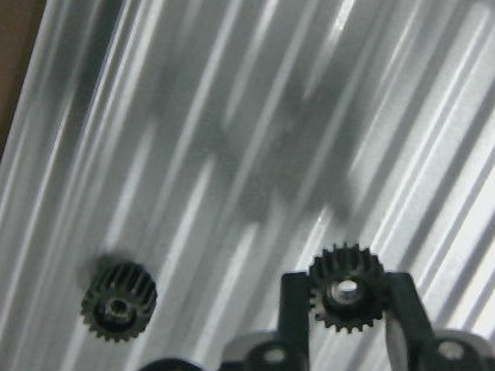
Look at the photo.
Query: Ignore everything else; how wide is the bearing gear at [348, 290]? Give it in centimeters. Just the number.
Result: 2.0
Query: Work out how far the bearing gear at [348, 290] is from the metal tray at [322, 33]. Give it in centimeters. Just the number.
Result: 7.3
